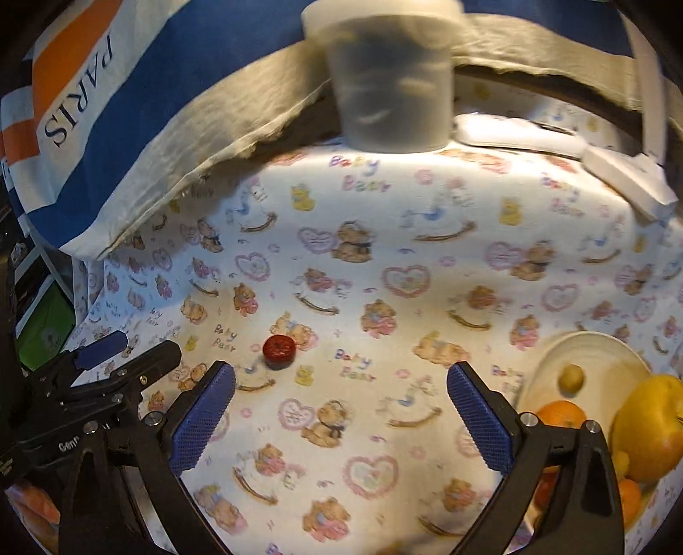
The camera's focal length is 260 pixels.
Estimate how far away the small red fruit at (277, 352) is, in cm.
21.4
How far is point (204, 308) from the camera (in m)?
0.265
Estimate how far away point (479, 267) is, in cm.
16.4
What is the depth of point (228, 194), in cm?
17.4
